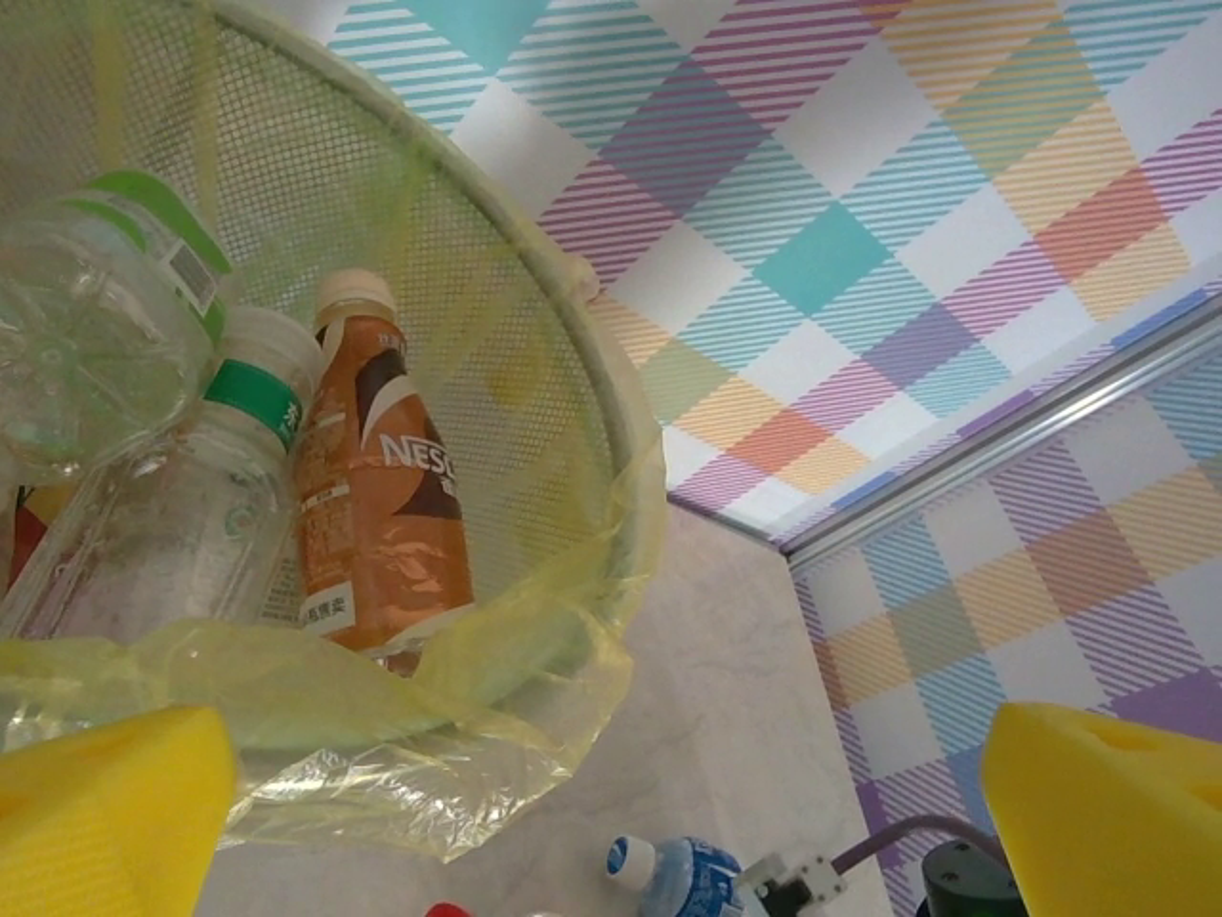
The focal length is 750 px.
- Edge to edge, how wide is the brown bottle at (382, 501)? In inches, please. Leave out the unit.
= 2.1
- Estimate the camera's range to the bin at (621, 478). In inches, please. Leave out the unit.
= 10.6
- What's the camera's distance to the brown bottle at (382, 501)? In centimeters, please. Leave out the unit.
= 24.4
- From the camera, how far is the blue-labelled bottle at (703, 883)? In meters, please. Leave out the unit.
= 0.497
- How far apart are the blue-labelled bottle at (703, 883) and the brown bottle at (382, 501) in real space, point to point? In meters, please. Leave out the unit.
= 0.394
